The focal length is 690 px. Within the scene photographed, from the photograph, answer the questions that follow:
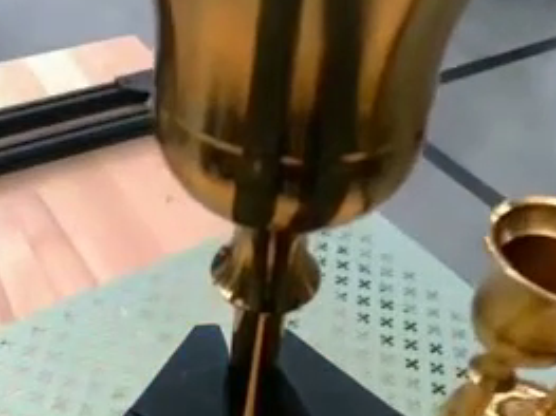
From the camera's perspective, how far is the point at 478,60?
2741mm

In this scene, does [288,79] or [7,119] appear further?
[7,119]

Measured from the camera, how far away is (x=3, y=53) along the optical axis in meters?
2.350

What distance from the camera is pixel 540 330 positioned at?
5.74 inches

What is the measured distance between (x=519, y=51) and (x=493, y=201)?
1.013 meters

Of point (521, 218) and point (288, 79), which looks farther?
point (521, 218)

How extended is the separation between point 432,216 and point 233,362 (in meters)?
1.928

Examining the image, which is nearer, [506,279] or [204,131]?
[204,131]

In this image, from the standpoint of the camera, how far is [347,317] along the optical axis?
1.114 ft

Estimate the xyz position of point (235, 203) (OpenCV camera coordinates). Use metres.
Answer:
(-0.005, 0.000, 0.078)

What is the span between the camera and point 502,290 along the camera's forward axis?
148 mm

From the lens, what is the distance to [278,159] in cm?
7.4

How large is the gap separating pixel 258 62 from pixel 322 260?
0.301 metres

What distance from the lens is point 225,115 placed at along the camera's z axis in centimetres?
7.2

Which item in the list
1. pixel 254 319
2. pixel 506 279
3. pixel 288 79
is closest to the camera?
pixel 288 79

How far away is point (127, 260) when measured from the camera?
20.89 inches

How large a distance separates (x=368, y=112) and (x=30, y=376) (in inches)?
10.05

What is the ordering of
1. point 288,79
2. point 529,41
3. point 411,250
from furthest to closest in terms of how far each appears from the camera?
point 529,41 → point 411,250 → point 288,79

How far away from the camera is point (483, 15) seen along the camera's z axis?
3.048 metres

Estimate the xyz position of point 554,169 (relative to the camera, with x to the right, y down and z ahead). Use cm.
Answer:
(83.2, -11.2, 223.1)

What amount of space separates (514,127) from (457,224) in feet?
1.977

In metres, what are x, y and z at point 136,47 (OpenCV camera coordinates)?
(-0.165, -0.185, 0.785)

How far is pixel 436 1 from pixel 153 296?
28.1cm
